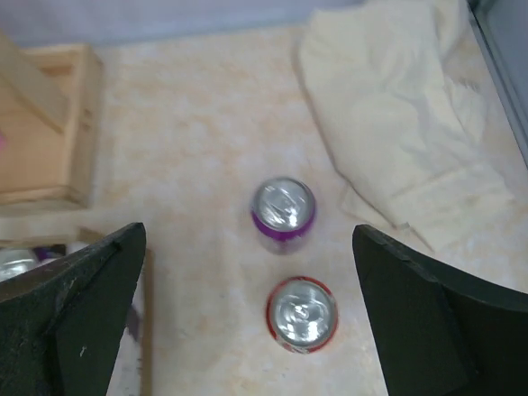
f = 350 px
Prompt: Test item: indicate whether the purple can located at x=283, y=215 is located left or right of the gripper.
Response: Right, that's it.

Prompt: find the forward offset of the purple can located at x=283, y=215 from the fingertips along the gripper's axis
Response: The purple can located at x=283, y=215 is 10.9cm ahead.

